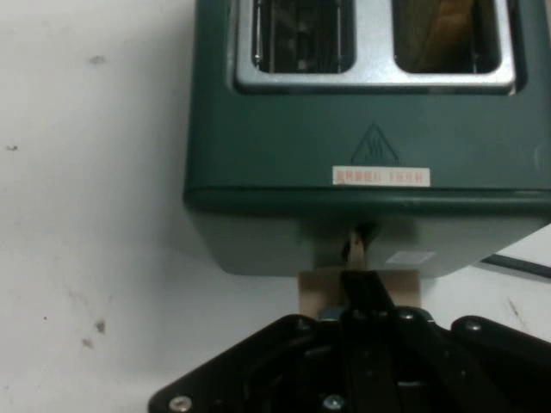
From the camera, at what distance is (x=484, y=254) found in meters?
0.228

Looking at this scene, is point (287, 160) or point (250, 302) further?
point (250, 302)

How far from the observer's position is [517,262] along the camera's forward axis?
0.318 meters

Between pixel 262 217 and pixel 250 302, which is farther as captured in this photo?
pixel 250 302

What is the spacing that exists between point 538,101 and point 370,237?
72 mm

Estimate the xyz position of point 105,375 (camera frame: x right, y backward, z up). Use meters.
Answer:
(-0.101, -0.312, -0.101)

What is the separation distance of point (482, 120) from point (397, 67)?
0.106ft

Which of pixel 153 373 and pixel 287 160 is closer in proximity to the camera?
pixel 287 160

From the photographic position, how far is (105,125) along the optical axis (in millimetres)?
358

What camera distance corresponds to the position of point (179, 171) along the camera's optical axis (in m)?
0.348

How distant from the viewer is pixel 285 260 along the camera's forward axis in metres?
0.258

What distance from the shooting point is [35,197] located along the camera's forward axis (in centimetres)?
34.5

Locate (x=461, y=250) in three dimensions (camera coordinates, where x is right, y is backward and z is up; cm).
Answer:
(7.8, -21.9, -1.9)

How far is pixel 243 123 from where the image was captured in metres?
0.170

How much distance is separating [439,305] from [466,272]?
0.027m

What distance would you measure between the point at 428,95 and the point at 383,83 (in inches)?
0.60

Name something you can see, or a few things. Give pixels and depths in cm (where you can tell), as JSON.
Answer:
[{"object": "toaster", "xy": [371, 129], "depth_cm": 16.8}, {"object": "lever", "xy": [317, 292]}, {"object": "bread", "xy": [438, 35], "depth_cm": 19.2}]

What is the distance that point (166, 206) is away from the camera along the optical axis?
341 mm
